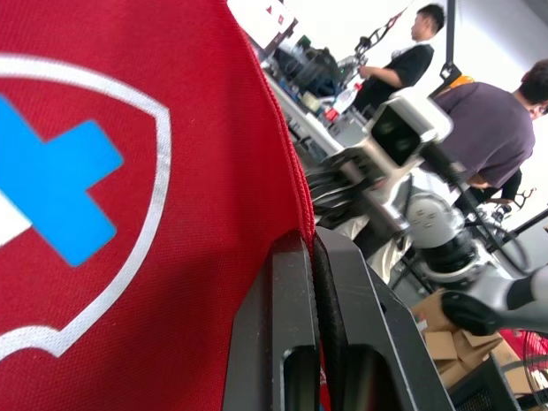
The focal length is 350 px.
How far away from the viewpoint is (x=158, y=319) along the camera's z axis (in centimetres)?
10.4

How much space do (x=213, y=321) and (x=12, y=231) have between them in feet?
0.203

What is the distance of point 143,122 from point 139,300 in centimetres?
5.7

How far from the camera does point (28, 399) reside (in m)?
0.085

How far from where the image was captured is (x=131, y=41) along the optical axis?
0.114m

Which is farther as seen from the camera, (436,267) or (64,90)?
(436,267)

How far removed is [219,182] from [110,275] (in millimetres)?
44

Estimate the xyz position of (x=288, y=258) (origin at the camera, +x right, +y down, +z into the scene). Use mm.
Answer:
(3, 12, 77)

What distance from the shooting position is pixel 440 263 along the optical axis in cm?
37.1

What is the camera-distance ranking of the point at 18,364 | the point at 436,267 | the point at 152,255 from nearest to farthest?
the point at 18,364
the point at 152,255
the point at 436,267

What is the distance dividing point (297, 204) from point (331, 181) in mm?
173

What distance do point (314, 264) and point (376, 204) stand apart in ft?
0.614

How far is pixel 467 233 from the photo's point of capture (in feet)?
1.193

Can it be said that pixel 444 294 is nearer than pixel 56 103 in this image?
No

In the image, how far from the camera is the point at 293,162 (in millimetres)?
110

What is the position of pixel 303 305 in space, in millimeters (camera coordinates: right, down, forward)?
(6, 19, 65)

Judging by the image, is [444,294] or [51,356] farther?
[444,294]

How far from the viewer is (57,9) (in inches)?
4.12

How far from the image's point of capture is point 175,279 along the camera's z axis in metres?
0.108

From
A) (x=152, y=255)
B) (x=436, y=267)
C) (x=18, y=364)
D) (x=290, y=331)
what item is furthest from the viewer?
(x=436, y=267)

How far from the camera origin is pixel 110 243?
10.4 centimetres

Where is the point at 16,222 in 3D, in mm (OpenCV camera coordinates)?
(-71, 5, 95)

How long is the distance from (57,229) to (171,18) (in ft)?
0.254
